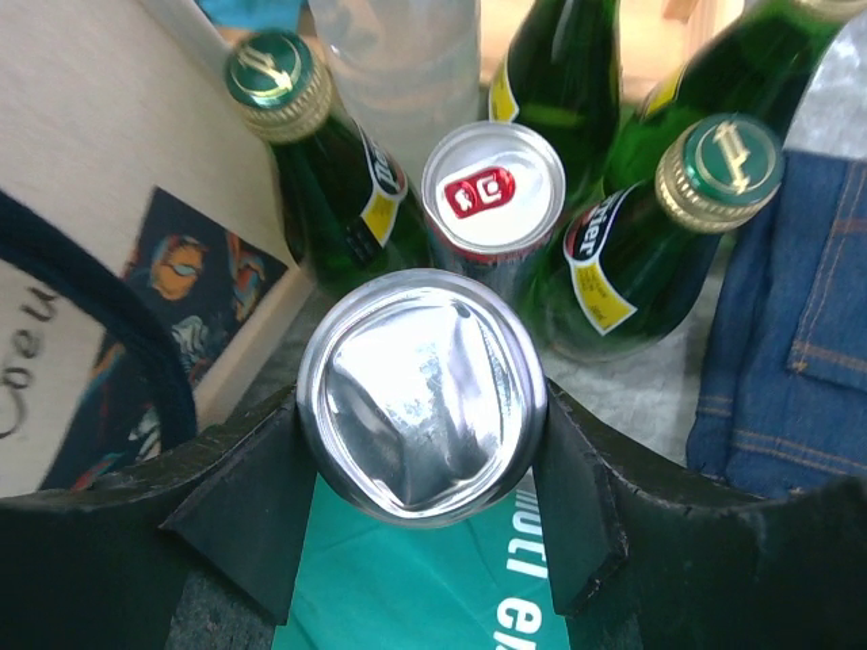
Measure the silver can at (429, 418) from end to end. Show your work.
True span ≈ 5.5 cm
Edges: (374, 281), (469, 514)
Apparent span = √((469 - 374)² + (514 - 281)²) = 252 px
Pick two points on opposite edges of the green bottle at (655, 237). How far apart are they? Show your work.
True span ≈ 4.6 cm
Edges: (609, 197), (703, 280)
Apparent span = √((703 - 609)² + (280 - 197)²) = 125 px
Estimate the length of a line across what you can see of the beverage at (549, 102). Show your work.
True span ≈ 5.4 cm
Edges: (489, 102), (618, 102)
Apparent span = 618 - 489 = 129 px
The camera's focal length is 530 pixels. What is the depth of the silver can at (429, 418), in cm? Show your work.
Depth = focal length × true span / apparent span = 530 × 5.5 / 252 = 11.6 cm
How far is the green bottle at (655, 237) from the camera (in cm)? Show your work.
Depth = focal length × true span / apparent span = 530 × 4.6 / 125 = 19.5 cm
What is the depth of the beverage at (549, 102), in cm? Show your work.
Depth = focal length × true span / apparent span = 530 × 5.4 / 129 = 22.2 cm
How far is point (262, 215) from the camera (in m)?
0.245
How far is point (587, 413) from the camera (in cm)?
11.2
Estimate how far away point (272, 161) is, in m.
0.177
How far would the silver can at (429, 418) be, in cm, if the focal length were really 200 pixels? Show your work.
Depth = focal length × true span / apparent span = 200 × 5.5 / 252 = 4.4 cm
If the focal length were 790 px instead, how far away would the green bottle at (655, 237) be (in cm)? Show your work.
Depth = focal length × true span / apparent span = 790 × 4.6 / 125 = 29.1 cm
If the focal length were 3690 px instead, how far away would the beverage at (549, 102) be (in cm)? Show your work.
Depth = focal length × true span / apparent span = 3690 × 5.4 / 129 = 154.5 cm
